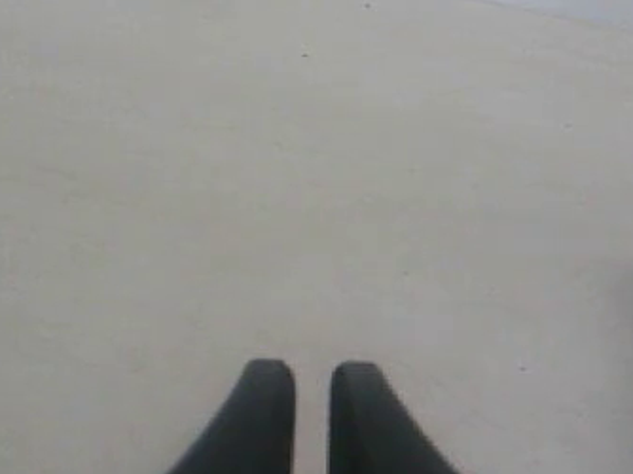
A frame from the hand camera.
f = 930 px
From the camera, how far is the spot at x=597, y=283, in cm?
around 41.8 centimeters
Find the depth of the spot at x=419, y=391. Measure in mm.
around 345 millimeters
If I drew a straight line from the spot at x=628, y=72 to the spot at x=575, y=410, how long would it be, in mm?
around 316 millimeters
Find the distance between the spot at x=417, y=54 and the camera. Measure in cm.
around 55.8 centimeters
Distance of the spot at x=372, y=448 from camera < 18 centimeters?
yes
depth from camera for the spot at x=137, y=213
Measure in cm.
around 39.0 centimeters
